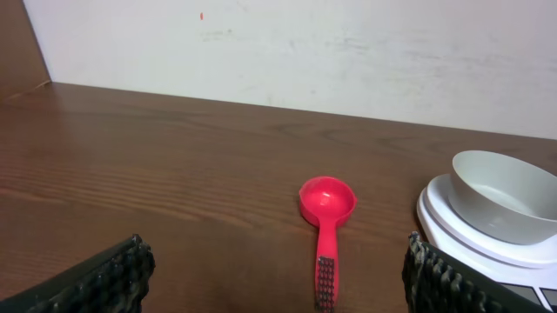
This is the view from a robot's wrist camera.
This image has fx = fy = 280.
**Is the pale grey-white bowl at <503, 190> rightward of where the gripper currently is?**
yes

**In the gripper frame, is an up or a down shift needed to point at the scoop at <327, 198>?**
down

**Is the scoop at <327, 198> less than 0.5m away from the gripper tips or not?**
yes

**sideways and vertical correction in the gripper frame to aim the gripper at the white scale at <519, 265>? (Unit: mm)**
right: 234mm and down: 144mm

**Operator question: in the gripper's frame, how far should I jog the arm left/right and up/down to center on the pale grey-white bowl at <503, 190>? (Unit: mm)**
right: 272mm and down: 115mm

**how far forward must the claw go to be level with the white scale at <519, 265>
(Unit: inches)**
around 5.1in

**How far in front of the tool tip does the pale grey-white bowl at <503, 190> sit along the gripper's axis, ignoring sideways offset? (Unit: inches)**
around 8.6in

